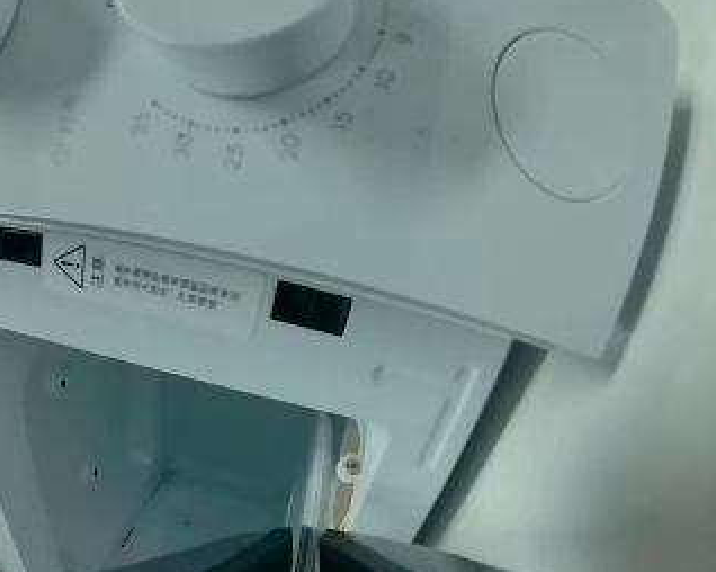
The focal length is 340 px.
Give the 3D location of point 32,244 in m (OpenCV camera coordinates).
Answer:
(-0.104, -0.020, 0.084)

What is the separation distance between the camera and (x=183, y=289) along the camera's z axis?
93mm

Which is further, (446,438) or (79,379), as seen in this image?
(79,379)

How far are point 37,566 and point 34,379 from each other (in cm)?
13.0

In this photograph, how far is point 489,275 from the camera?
0.069 m

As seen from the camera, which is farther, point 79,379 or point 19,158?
point 79,379

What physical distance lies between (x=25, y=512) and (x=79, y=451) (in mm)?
93

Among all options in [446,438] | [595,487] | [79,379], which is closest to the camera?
[595,487]

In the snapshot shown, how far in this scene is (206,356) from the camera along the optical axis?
9.7 centimetres

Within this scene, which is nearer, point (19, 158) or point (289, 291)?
point (19, 158)

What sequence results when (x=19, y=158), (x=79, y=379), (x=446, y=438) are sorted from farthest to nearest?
1. (x=79, y=379)
2. (x=446, y=438)
3. (x=19, y=158)

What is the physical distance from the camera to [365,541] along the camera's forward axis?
82 mm

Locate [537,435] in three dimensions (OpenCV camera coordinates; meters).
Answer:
(0.065, 0.049, 0.106)

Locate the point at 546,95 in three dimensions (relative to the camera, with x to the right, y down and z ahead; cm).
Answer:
(3.7, -3.8, 6.3)

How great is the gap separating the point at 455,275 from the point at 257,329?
0.059 metres

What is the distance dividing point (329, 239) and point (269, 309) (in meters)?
0.041

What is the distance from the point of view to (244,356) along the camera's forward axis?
3.86 inches

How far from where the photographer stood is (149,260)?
9.1 cm

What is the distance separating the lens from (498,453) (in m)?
0.121

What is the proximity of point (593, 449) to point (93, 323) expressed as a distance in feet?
0.522

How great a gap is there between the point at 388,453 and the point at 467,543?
0.196ft

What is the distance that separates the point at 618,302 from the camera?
0.072 m

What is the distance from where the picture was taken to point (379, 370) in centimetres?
10.3
